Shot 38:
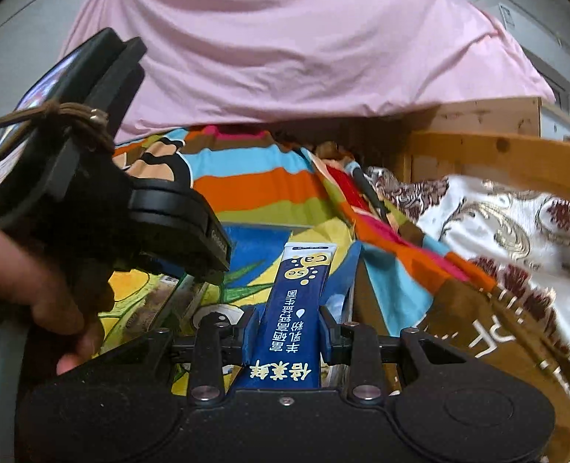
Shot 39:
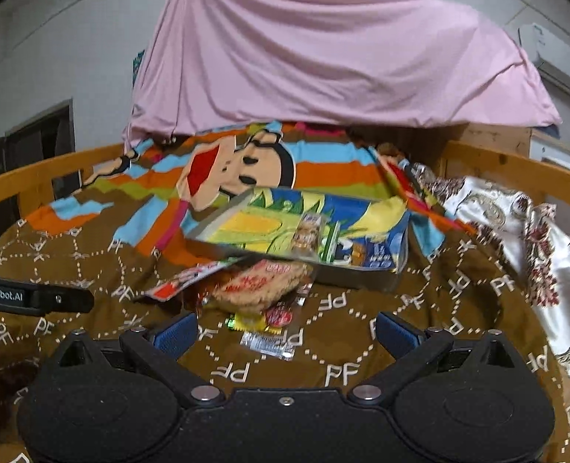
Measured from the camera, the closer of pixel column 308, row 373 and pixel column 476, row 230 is pixel column 308, row 373.
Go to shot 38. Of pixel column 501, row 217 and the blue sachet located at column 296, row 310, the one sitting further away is pixel column 501, row 217.
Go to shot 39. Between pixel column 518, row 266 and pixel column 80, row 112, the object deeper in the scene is pixel column 80, row 112.
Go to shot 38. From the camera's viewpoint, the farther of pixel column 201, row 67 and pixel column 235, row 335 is pixel column 201, row 67.
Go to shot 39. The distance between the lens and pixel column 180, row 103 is 91.3 cm.
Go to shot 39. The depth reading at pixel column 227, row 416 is 4.6 cm.
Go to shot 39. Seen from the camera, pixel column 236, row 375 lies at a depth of 21.4 cm.
